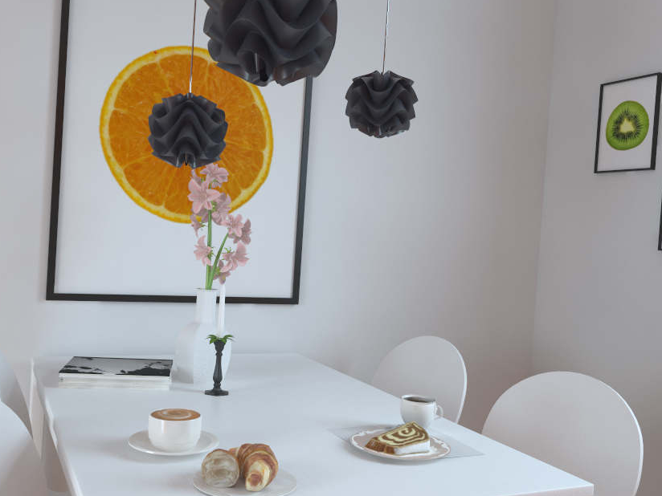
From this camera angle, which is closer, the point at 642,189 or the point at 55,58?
the point at 55,58

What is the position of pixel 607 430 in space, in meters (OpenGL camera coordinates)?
(0.64, -0.42, -1.67)

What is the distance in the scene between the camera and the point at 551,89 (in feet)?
9.37

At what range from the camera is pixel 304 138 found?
2.37m

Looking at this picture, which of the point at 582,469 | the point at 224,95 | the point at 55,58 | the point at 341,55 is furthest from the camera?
the point at 341,55

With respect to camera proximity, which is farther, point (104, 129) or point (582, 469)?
point (104, 129)

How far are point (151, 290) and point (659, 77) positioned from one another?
1.80 meters

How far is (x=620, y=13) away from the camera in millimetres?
2572

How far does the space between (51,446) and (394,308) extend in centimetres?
123

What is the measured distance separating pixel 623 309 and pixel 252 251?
4.24 feet

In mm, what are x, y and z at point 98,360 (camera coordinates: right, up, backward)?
(-600, -291, -1815)

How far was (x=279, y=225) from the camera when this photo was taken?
235cm

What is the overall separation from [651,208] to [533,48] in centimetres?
81

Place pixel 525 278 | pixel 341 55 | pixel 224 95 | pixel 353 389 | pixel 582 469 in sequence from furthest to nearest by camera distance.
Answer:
pixel 525 278, pixel 341 55, pixel 224 95, pixel 353 389, pixel 582 469

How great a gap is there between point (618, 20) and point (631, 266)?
2.90 feet

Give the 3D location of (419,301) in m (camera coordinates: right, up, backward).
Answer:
(0.33, -0.20, -2.63)

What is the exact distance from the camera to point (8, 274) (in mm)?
1993

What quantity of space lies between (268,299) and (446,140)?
901 mm

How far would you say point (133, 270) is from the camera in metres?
2.14

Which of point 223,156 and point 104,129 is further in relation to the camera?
point 223,156

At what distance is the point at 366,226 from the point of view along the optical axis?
2.51 m

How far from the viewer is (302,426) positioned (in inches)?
58.3

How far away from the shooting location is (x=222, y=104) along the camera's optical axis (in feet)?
7.37
